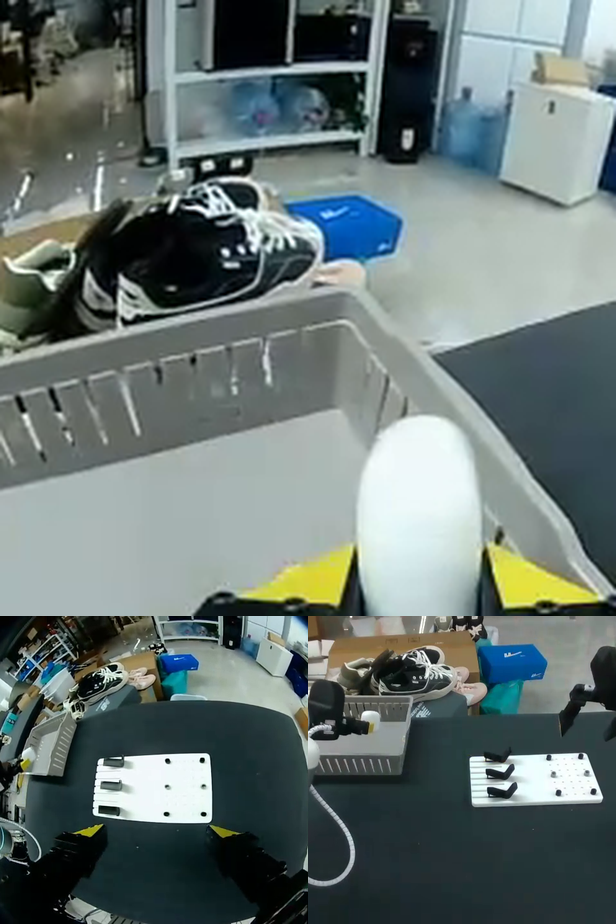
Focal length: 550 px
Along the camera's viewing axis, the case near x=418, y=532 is 0.09 meters out.
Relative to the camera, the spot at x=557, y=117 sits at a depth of 2.45 meters.
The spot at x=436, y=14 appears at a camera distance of 2.90 meters.
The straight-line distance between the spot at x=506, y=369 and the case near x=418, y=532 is 0.30 meters.
